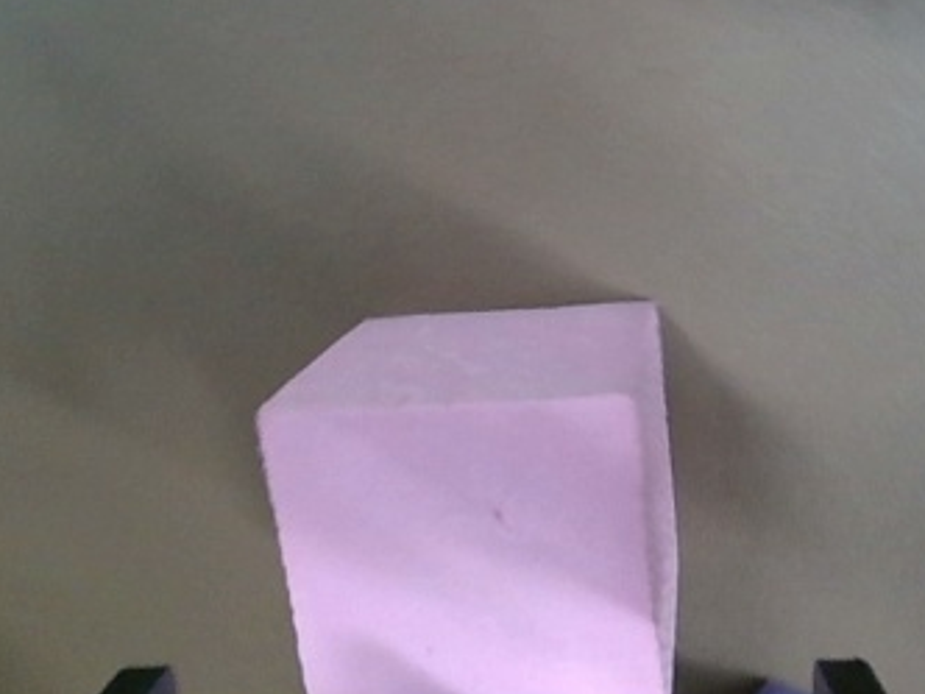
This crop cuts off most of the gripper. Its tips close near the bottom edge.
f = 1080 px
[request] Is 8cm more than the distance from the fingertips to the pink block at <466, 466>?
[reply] yes
